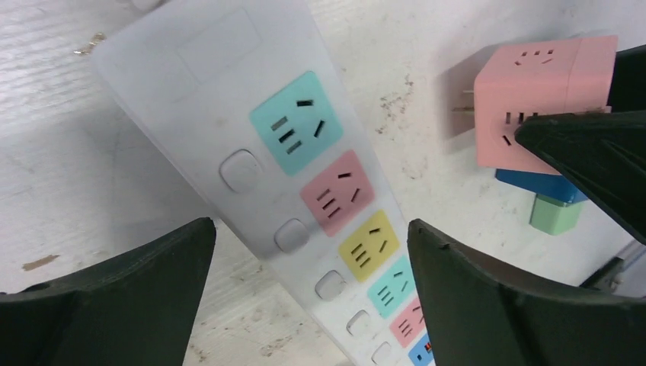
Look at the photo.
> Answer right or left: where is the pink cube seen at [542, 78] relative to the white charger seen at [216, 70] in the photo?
right
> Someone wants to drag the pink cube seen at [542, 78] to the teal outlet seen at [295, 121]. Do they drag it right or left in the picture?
left
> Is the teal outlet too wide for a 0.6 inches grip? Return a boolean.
true
